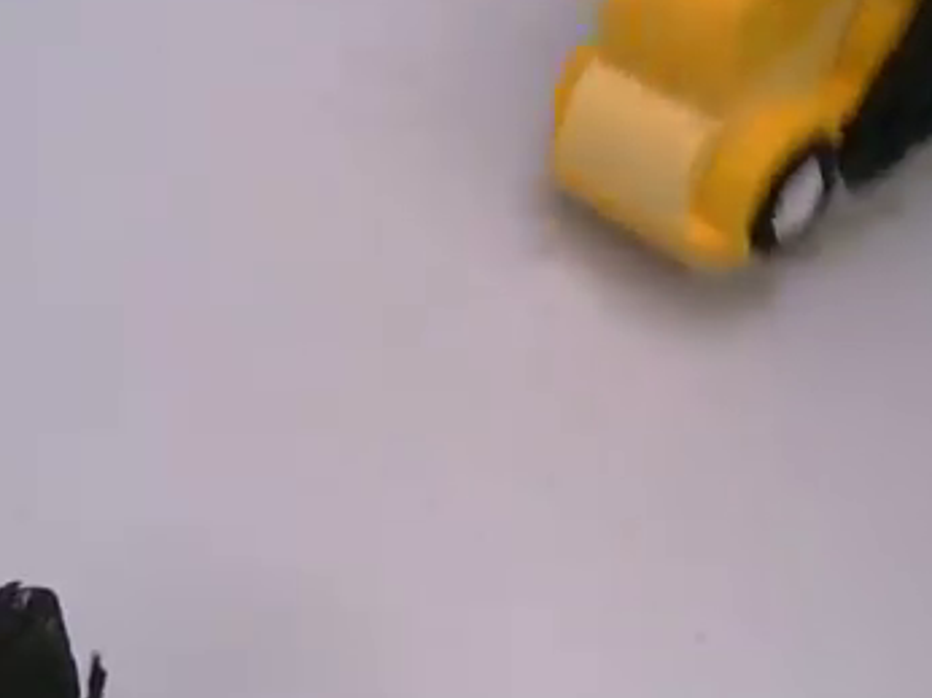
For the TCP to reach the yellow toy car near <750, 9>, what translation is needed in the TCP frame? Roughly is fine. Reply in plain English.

Estimate: 31 mm to the right, 31 mm up and 122 mm forward.

